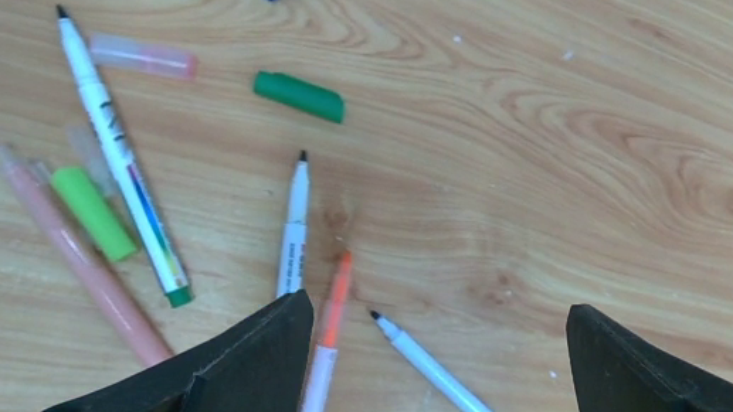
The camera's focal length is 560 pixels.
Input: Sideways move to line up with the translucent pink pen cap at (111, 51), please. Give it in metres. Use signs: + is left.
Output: 0.139
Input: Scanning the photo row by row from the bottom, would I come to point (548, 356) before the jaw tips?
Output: yes
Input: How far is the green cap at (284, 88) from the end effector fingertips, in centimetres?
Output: 15.1
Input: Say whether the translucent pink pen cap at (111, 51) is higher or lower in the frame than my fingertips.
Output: higher
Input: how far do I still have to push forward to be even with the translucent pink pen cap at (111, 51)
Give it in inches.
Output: 4.8
